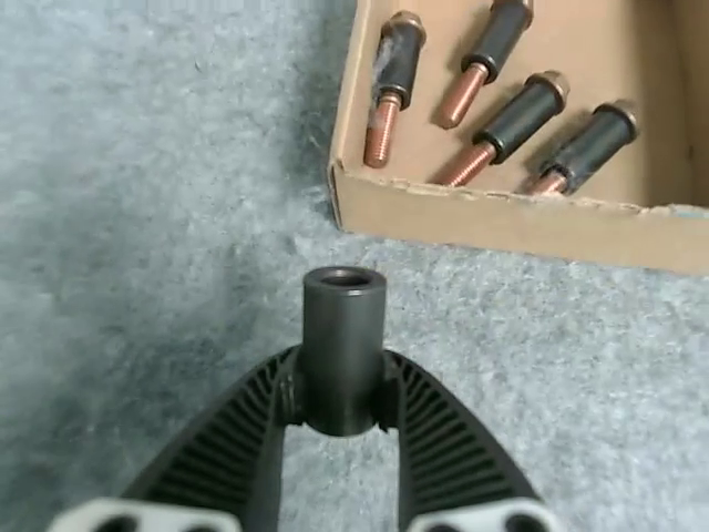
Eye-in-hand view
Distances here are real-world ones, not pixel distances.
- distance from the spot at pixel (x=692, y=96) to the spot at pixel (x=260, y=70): 196 mm
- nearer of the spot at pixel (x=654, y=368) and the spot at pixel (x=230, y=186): the spot at pixel (x=654, y=368)
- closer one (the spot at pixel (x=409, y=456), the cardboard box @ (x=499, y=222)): the spot at pixel (x=409, y=456)
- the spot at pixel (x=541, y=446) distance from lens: 173 mm
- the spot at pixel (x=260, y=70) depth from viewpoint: 235 mm
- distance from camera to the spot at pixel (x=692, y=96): 222 mm
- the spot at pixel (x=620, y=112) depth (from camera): 201 mm
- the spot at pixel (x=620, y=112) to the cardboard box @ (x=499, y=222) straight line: 77 mm
